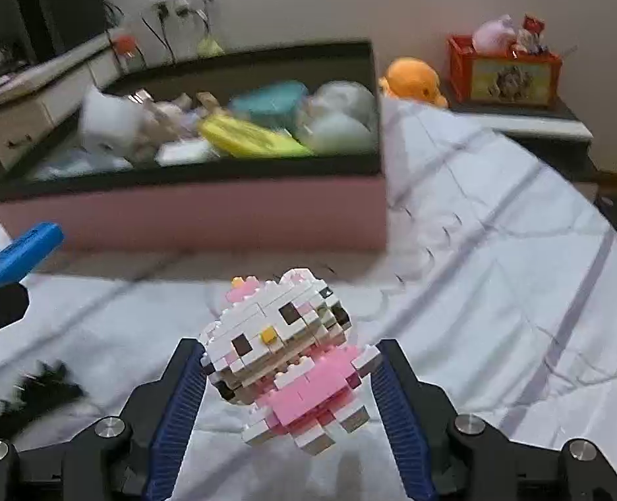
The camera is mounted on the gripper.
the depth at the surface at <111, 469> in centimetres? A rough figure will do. 6 cm
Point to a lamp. lamp not found
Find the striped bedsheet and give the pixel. <492, 324>
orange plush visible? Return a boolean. true
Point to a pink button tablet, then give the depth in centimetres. no pink button tablet visible
